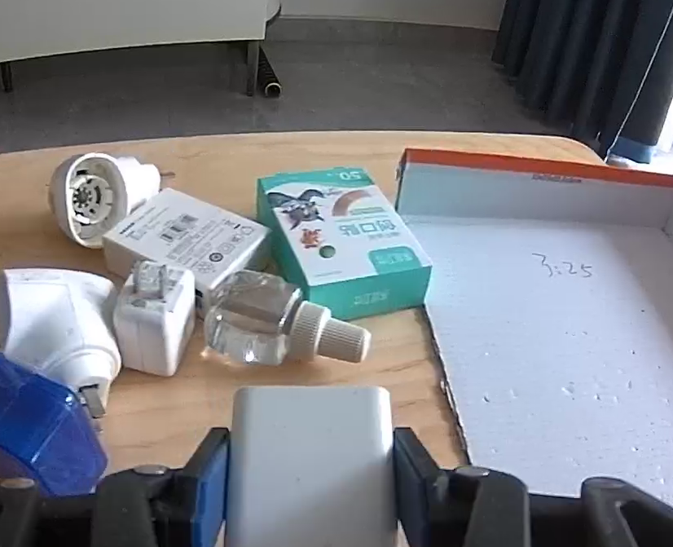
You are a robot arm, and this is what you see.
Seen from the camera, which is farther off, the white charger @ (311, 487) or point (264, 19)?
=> Point (264, 19).
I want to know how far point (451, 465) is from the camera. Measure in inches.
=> About 10.3 inches.
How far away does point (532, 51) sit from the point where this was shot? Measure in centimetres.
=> About 147.2 centimetres.
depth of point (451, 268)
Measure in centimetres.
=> About 37.1 centimetres.
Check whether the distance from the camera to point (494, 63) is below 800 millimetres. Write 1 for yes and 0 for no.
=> 0
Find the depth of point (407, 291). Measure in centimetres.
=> About 32.8 centimetres.
